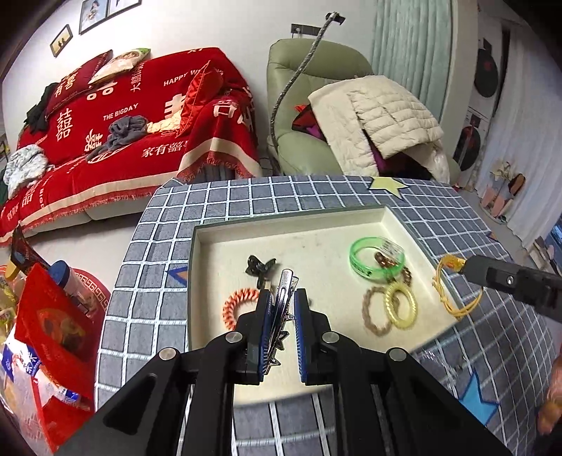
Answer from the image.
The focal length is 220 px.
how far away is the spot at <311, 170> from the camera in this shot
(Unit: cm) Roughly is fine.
62
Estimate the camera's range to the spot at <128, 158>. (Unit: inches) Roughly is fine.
31
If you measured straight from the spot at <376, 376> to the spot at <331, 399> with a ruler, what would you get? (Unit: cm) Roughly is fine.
13
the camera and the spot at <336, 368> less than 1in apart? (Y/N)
N.
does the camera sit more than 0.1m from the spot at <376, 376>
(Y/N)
N.
